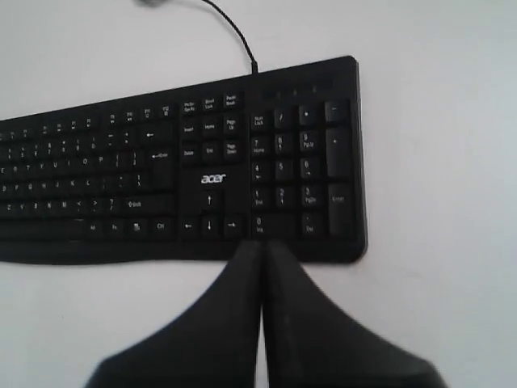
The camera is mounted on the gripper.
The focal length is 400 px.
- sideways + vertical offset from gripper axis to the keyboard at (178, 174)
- 64 millimeters to the left and 38 millimeters down
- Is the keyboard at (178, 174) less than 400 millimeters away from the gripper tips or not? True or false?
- True
